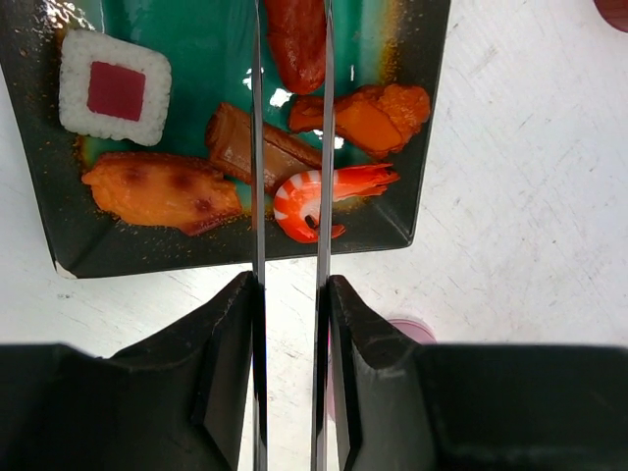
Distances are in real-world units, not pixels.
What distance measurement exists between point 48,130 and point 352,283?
204mm

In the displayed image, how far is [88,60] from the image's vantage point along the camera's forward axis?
0.500ft

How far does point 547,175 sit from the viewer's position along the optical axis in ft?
0.957

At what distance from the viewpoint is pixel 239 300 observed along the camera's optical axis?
4.45 inches

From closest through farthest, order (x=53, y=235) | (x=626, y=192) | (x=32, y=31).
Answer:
(x=32, y=31)
(x=53, y=235)
(x=626, y=192)

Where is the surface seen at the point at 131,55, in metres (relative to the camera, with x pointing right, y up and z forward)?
(-0.072, 0.076, 0.158)

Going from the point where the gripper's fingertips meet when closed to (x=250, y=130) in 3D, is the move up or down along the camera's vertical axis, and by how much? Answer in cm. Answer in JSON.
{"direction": "up", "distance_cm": 7.2}

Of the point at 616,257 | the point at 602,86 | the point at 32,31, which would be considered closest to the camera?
the point at 32,31

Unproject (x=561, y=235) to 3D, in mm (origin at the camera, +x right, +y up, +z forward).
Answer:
(216, 4, 323)

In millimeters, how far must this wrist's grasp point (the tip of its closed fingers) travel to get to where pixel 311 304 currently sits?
137

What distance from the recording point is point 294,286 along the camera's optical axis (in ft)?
0.892

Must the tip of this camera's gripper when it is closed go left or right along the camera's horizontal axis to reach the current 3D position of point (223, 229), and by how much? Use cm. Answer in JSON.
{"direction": "left", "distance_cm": 4.2}

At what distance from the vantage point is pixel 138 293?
243mm

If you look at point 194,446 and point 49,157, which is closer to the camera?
point 194,446

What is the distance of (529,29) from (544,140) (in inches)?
3.08

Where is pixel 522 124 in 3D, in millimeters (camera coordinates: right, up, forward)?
(151, 80, 267)

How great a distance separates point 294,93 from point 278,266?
112 mm

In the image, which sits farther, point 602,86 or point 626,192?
point 626,192

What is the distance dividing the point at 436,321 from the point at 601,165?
0.590 feet

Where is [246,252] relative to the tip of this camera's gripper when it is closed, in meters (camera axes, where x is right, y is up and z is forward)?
(-0.030, 0.009, 0.076)

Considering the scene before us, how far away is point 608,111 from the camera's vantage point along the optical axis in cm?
28.3

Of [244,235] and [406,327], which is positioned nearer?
[244,235]

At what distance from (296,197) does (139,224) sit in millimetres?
83

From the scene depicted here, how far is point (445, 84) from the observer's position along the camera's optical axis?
24.0 centimetres

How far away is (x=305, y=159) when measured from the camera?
0.211 meters

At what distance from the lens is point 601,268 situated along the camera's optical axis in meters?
0.355

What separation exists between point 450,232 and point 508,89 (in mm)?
104
